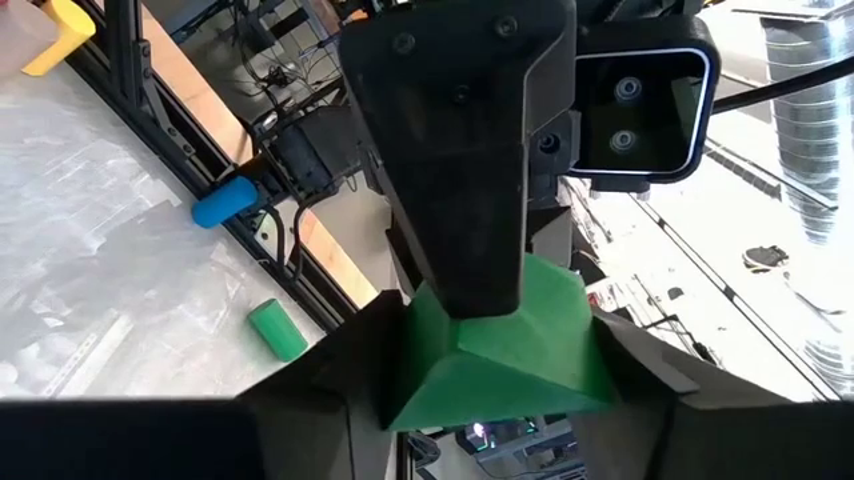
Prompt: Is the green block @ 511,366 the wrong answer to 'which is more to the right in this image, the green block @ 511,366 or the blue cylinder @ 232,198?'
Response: No

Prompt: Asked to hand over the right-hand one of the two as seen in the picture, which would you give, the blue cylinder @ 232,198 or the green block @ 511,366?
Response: The green block

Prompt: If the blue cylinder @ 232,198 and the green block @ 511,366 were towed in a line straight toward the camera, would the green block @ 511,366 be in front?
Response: Yes

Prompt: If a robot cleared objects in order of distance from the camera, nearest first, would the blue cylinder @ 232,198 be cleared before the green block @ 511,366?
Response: No

